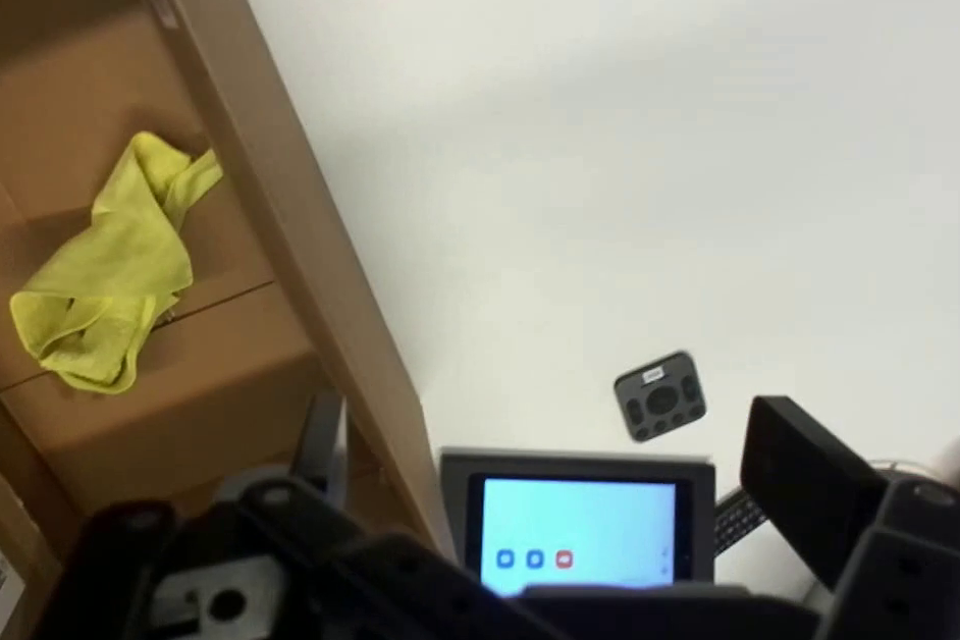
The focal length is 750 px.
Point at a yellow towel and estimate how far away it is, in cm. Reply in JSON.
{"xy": [123, 253], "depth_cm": 57.3}
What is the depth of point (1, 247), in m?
0.625
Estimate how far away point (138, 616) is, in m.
0.089
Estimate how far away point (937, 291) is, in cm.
75.2
